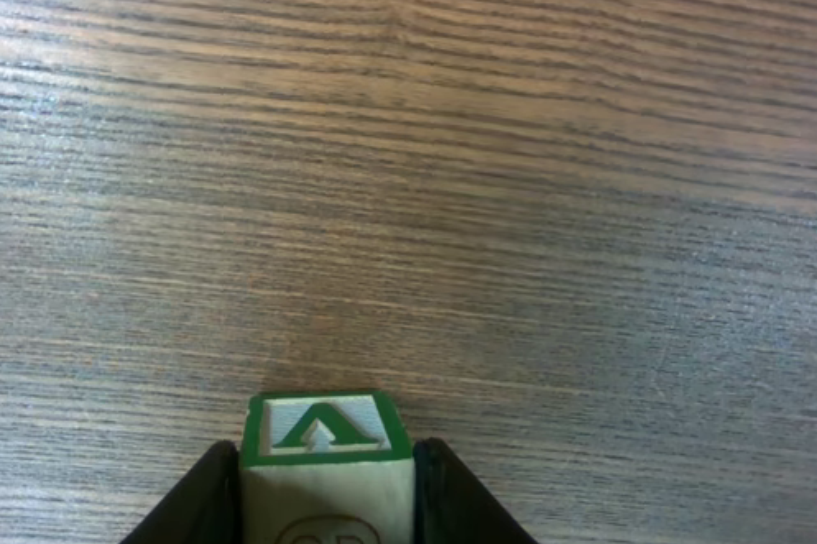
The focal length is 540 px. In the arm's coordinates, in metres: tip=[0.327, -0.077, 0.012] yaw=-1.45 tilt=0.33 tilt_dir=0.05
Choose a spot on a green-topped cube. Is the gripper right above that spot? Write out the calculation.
Green-topped cube: pixel (329, 487)
Spot straight below the gripper: (325, 469)
Gap right in the image: about 0.000 m
Gap up in the image: about 0.002 m
Image right, in the arm's axes = (cos(yaw), sin(yaw)) = (cos(-1.45), sin(-1.45)) = (0.121, -0.993)
Image up, in the arm's axes = (-sin(yaw), cos(yaw)) = (0.993, 0.121)
Move = gap right * image right + gap up * image up = 0.000 * (0.121, -0.993) + 0.002 * (0.993, 0.121) = (0.002, 0.000) m
Goal = tip + move = (0.327, -0.077) + (0.002, 0.000) = (0.329, -0.077) m
Length of the move = sqrt(0.002^2 + 0.000^2) = 0.002 m
Lined up (within 0.02 m)? 0.002 < 0.02, so yes
